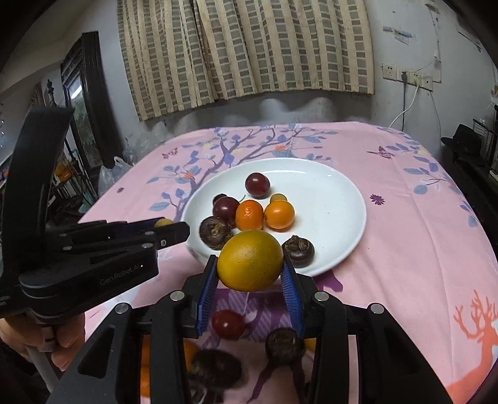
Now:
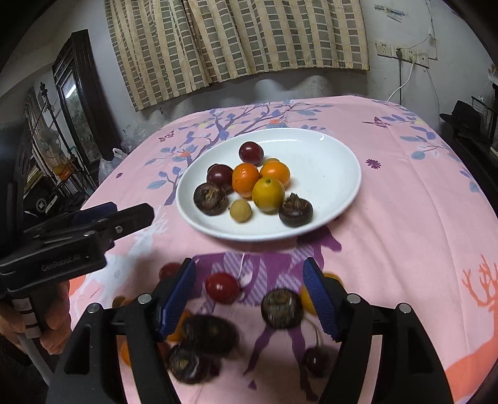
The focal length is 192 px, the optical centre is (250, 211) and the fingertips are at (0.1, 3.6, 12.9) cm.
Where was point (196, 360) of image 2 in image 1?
[203, 391]
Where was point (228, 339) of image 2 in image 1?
[234, 373]
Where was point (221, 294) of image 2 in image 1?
[226, 330]
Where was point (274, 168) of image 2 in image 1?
[279, 208]
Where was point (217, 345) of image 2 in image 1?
[223, 379]
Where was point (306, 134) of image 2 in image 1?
[312, 167]
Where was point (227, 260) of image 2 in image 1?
[233, 296]
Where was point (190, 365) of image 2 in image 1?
[197, 395]
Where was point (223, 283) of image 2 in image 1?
[229, 320]
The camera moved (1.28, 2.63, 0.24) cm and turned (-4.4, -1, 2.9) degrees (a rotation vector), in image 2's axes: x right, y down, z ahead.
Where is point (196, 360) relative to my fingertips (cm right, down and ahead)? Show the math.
In image 1: (203, 391)
Lens distortion: large, but it mostly cancels out here
Corrected for the turn = (203, 391) rotated by (4.4, 1, -2.9) degrees = (218, 366)
Parallax in x = 218 - 196 = 22 px
Pixels from centre = 218 - 250 = -32 px
Depth = (focal length · move right - pixels from centre · move ahead) / parallax = (192 · 1.28 - (-32) · 0.24) / 22 = (245.76 - (-7.68)) / 22 = 253.44 / 22 = 11.5 cm
Right of the camera ≈ -4.3 cm
Down from the camera ≈ 11.9 cm
Offset = (right, down, depth) - fingertips = (-4.3, 11.9, 11.5) - (0.1, 3.6, 12.9) = (-4.4, 8.3, -1.4) cm
Is that point where the fingertips would close? no
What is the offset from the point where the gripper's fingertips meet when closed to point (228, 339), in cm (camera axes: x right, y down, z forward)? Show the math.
In image 1: (234, 373)
Lens distortion: too large to triangulate
Estimated depth ≈ 12.6 cm
Right of the camera ≈ -1.7 cm
Down from the camera ≈ 10.1 cm
Offset = (right, down, depth) - fingertips = (-1.7, 10.1, 12.6) - (0.1, 3.6, 12.9) = (-1.8, 6.5, -0.3) cm
Is that point where the fingertips would close? no
